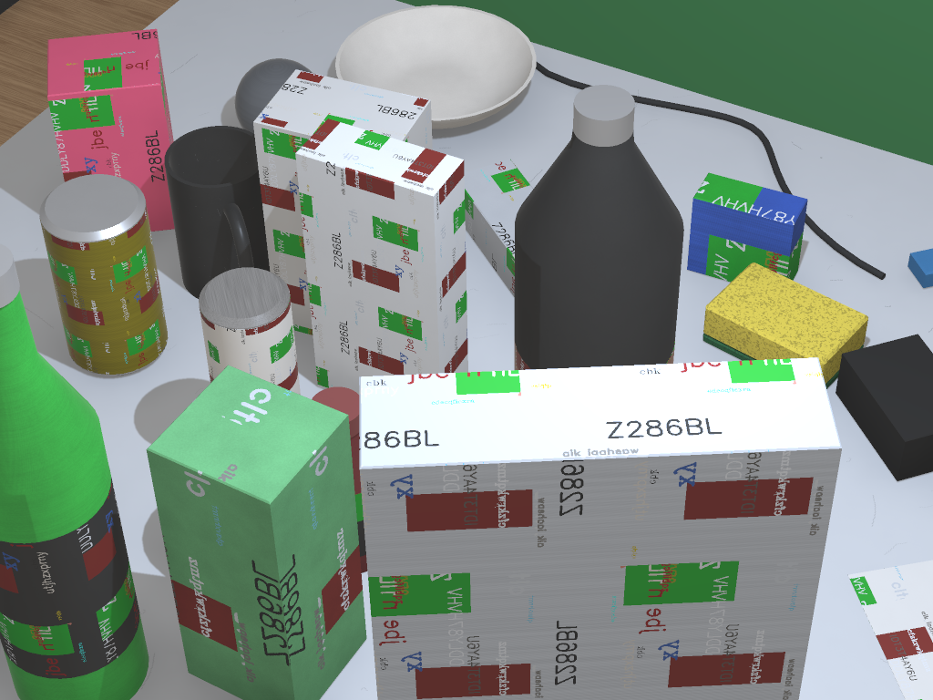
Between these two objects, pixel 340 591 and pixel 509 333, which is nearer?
pixel 340 591

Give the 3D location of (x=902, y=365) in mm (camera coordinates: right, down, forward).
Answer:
(273, 9, 1192)

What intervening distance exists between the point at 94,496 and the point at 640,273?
0.30 meters

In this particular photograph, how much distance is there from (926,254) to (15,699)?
66.9cm

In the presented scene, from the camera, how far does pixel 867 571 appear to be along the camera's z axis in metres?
1.12

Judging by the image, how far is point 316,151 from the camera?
1.11 m

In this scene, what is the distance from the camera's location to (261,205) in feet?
4.13

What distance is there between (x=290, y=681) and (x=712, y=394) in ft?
1.04

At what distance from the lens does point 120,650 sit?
3.376 feet

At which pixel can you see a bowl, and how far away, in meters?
(442, 60), 1.498 meters

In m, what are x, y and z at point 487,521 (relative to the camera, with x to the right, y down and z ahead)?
(0.009, 0.075, 0.826)

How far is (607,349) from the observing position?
98.9 cm

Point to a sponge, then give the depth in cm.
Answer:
[782, 322], 122.9 cm

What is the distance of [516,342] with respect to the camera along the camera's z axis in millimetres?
1034

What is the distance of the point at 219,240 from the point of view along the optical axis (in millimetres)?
1258

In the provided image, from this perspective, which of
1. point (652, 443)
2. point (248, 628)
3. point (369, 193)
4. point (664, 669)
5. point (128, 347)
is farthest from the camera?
point (128, 347)

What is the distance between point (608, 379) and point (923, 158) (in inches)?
31.37

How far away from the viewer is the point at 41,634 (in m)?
0.99

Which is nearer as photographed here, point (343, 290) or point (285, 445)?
point (285, 445)
